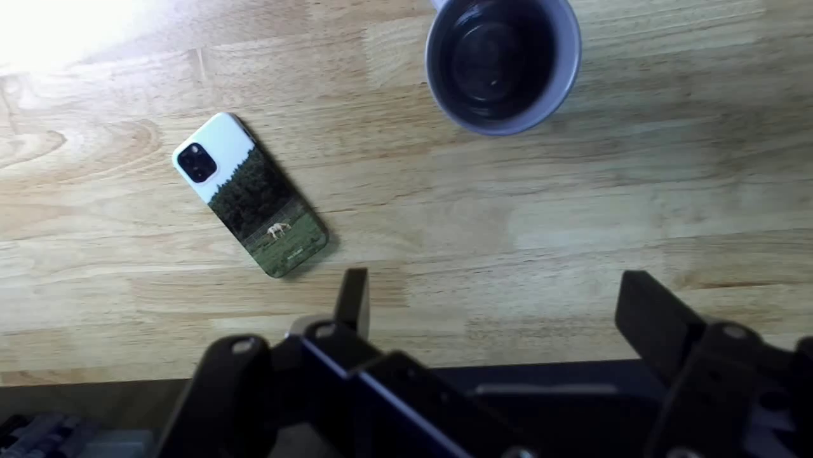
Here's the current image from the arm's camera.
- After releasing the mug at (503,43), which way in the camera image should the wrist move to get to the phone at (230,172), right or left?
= left
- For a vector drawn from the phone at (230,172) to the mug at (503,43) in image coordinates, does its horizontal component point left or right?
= right
